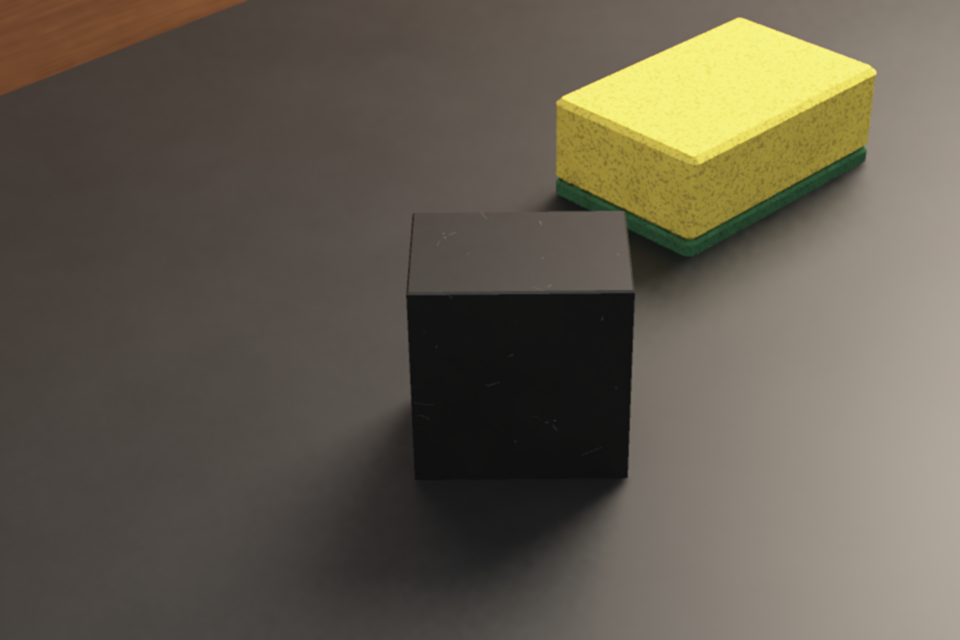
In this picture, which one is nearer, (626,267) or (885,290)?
(626,267)

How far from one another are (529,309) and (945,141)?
10.02 inches

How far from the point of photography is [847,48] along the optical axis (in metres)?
0.707

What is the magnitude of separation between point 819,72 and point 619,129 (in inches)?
3.17

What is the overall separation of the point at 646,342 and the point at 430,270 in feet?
0.338

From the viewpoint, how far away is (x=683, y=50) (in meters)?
0.620

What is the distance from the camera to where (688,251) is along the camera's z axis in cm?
57.2

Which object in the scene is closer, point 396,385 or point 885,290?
point 396,385

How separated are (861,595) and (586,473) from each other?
3.21 inches

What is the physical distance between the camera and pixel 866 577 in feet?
1.457

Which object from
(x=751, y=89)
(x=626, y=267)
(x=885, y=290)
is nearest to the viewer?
(x=626, y=267)

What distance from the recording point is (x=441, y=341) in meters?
0.454

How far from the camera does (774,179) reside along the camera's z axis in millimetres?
589

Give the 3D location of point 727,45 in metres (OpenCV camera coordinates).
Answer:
(0.088, -0.097, 0.623)

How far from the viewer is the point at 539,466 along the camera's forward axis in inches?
18.75

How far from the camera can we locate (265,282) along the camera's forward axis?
1.857 feet

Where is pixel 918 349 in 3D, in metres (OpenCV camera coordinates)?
(0.132, 0.009, 0.528)
